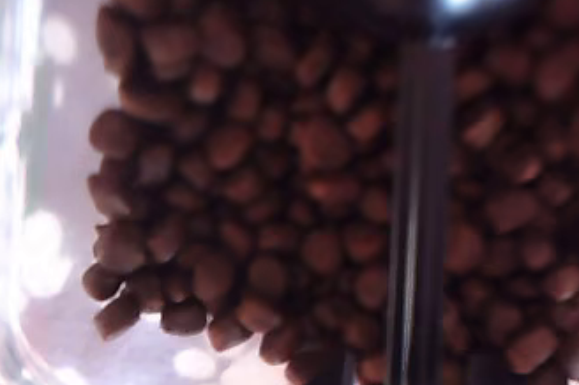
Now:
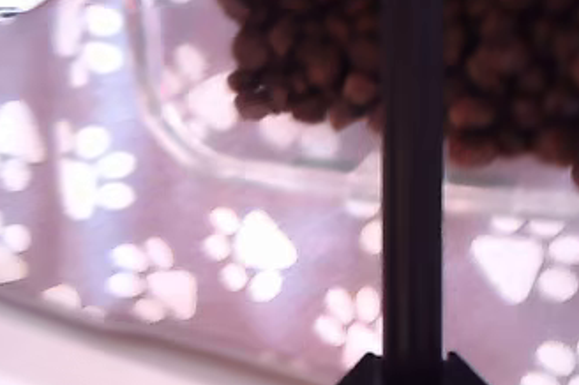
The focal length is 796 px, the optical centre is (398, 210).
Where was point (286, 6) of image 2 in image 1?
[174, 202]
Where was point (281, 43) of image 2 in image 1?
[165, 250]
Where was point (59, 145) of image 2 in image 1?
out of view
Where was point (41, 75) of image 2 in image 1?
out of view
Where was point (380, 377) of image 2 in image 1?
on the gripper
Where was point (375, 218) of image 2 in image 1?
out of view
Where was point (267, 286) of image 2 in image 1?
out of view
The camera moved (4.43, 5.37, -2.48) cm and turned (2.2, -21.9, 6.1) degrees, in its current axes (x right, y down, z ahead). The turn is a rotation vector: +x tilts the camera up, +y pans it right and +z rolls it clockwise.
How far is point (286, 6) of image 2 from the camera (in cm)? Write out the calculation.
Same point in image 1: (174, 202)
Lens distortion: small
Without the rotation = (174, 202) rotated by (-2.2, 21.9, -6.1) degrees = (486, 240)
Shift in y = 240 − 6 = 234 px
Pixels from centre = 240 − 210 = 30 px
Depth = (focal length × move down − pixels from centre × move ahead) / shift = (796 × 5.37 − 30 × (-2.48)) / 234 = (4274.52 − (-74.4)) / 234 = 4348.92 / 234 = 18.6 cm
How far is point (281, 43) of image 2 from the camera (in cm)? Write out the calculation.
Same point in image 1: (165, 250)
Lens distortion: small
Without the rotation = (165, 250) rotated by (-2.2, 21.9, -6.1) degrees = (482, 287)
Shift in y = 287 − 43 = 244 px
Pixels from centre = 287 − 210 = 77 px
Depth = (focal length × move down − pixels from centre × move ahead) / shift = (796 × 5.37 − 77 × (-2.48)) / 244 = (4274.52 − (-190.96)) / 244 = 4465.48 / 244 = 18.3 cm
